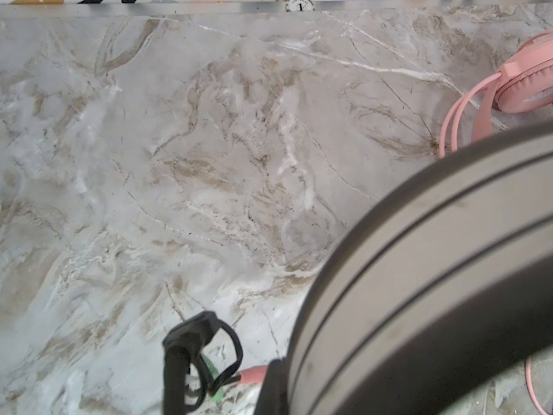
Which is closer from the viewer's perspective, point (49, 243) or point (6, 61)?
point (49, 243)

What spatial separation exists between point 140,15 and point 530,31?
55.3cm

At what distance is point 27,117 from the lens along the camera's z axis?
0.342 m

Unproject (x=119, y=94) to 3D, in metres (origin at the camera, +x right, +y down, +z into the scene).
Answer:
(-0.162, -0.110, 0.360)

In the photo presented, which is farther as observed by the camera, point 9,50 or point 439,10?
point 439,10

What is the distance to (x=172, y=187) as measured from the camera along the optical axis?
338 millimetres

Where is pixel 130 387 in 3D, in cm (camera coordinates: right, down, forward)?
(-11.6, 13.5, 28.8)

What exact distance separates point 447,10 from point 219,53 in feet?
1.119

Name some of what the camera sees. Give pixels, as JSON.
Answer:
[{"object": "band", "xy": [505, 264]}]

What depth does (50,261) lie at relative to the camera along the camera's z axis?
308mm

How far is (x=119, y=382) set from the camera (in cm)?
28.8

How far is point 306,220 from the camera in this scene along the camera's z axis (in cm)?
34.4

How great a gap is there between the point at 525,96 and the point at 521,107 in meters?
0.033

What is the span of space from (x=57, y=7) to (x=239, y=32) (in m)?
0.202

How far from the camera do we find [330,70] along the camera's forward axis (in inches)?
15.82

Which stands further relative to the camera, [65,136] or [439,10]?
[439,10]

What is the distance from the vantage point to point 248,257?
0.327 meters

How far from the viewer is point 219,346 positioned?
0.303m
